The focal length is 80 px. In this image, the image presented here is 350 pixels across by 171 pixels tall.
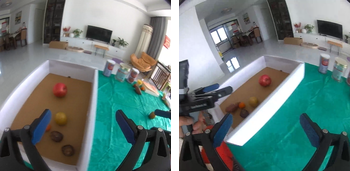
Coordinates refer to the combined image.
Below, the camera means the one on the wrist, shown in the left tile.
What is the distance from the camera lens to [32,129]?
0.06 metres

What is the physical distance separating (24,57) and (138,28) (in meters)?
3.90

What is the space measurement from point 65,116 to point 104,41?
2.91 m

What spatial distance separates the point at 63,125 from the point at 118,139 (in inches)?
8.93

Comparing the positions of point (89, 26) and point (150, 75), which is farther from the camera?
point (89, 26)

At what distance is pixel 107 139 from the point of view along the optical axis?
253 millimetres

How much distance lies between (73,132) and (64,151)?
0.270 feet

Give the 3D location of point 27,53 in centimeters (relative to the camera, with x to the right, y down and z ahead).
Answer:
(-194.4, -108.5, 204.8)

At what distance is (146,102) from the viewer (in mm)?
456

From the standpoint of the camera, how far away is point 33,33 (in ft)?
9.53

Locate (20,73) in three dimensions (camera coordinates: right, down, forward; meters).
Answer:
(-1.353, -0.252, 1.276)

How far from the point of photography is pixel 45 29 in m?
2.38

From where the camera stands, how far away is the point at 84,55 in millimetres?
2385

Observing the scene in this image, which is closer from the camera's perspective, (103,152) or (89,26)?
(103,152)

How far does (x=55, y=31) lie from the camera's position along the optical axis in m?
2.44

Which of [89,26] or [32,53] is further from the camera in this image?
[89,26]

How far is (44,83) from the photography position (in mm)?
413
